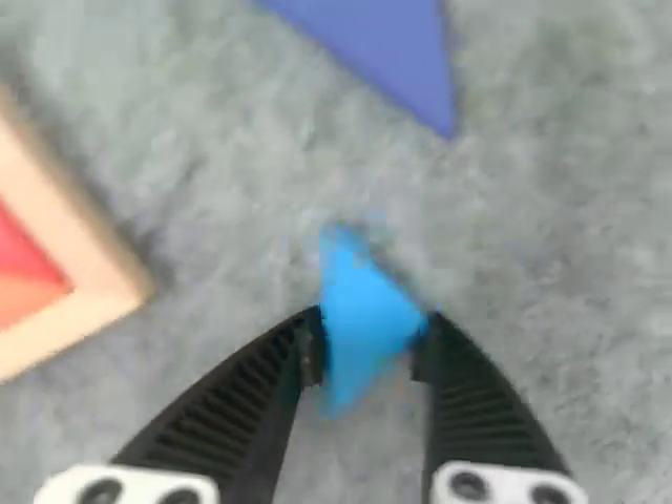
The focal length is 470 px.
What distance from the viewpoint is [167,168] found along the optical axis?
9.5 cm

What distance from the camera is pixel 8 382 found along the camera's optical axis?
0.349 ft

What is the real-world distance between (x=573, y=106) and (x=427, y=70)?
0.038 meters

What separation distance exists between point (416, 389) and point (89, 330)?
7.8 centimetres

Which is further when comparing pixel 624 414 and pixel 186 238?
pixel 624 414

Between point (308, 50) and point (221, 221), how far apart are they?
3.8 centimetres

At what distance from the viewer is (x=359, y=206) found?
104 mm

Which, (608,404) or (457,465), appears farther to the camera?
(608,404)

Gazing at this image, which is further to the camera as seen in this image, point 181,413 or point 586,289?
point 586,289

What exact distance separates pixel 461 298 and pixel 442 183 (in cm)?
3.0

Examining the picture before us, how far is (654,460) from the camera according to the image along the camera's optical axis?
0.147m

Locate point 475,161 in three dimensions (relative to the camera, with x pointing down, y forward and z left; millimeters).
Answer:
(-20, 104, -28)

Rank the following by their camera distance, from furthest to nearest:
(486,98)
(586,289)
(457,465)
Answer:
(586,289) > (486,98) > (457,465)

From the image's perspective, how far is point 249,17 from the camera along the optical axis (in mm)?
88

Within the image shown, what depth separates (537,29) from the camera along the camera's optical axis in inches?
3.80

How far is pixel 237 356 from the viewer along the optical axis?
0.336 feet

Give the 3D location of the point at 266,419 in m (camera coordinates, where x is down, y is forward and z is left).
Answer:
(0.031, 0.089, 0.015)

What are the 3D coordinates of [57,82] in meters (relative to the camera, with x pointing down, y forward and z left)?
(-0.031, 0.086, 0.053)

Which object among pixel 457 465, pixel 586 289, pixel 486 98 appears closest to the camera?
pixel 457 465

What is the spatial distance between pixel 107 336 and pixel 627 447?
14.8 centimetres

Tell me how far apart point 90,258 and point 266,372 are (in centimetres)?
4.1

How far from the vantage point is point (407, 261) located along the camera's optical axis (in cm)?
11.0

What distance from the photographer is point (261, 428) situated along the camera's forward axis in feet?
0.285
